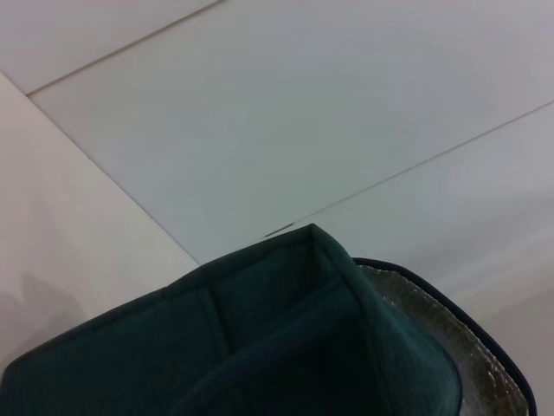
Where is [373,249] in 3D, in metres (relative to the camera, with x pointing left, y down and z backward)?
(-0.166, 0.063, -0.860)

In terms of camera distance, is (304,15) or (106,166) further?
(106,166)

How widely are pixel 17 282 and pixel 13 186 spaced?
0.248 ft

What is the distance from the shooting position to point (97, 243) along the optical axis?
436mm

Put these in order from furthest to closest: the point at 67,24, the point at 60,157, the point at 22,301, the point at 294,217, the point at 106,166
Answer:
the point at 294,217, the point at 106,166, the point at 60,157, the point at 67,24, the point at 22,301

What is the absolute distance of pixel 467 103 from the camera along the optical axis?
24.42 inches

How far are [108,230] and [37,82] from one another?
0.136m

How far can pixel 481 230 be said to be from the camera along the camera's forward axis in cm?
95.8

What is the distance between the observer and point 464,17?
50.7 cm

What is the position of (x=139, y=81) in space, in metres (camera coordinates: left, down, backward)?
(0.110, -0.107, -0.443)

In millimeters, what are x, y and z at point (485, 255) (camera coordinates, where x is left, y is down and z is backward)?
(-434, 91, -1081)

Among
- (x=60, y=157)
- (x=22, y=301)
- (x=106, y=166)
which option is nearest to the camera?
(x=22, y=301)

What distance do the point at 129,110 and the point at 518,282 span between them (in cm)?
120.3

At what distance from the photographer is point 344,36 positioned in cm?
47.6

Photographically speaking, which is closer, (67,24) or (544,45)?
(67,24)

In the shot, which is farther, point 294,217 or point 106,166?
point 294,217

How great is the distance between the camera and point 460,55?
550mm

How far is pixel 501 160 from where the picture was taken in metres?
0.764

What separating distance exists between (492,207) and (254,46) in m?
0.599

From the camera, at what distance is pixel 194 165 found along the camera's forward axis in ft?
1.805

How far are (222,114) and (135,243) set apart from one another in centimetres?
15.4

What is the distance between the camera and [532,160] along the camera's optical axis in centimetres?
80.1

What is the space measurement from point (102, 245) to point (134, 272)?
55 millimetres
